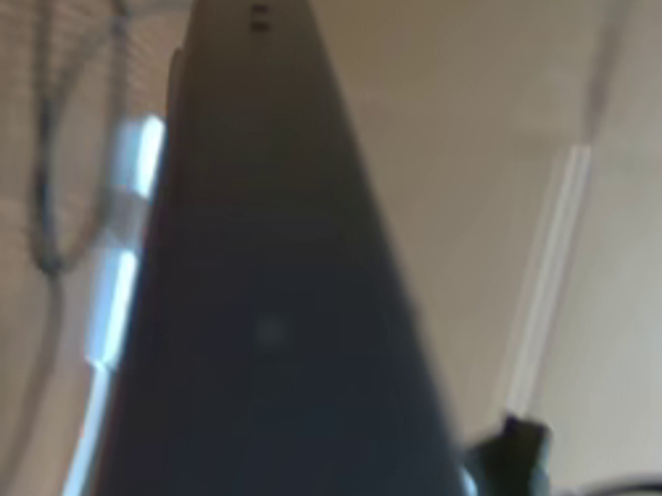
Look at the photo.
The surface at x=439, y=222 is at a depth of 1041 mm.
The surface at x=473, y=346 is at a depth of 1052 mm.
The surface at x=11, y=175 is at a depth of 418 mm.
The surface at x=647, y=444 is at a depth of 1066 mm.
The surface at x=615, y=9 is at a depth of 1029 mm.
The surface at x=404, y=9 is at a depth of 1027 mm.
